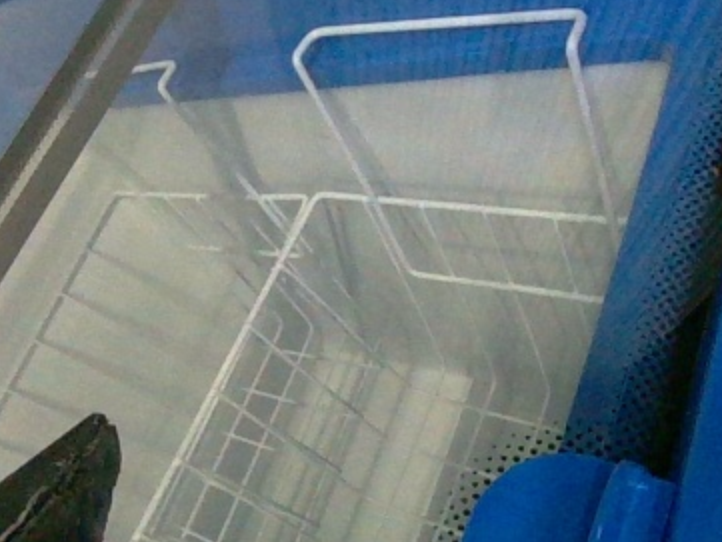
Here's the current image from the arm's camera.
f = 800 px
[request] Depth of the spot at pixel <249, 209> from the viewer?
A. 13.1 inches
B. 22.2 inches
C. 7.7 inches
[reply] B. 22.2 inches
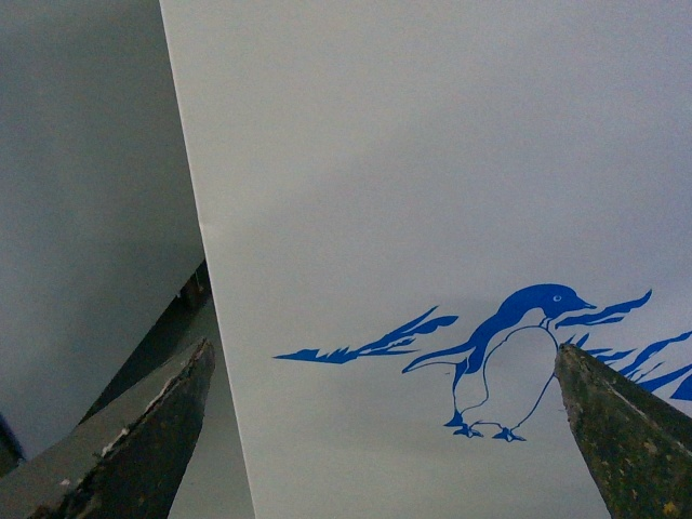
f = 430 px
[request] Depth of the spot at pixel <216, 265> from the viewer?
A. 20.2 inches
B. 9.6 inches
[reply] B. 9.6 inches
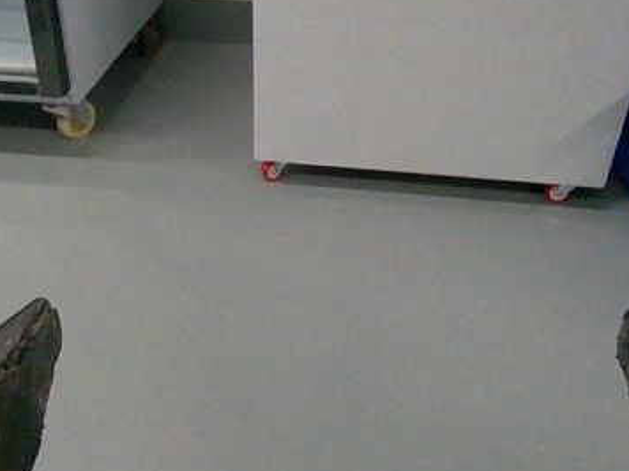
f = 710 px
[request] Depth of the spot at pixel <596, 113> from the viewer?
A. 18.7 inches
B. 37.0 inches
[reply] B. 37.0 inches
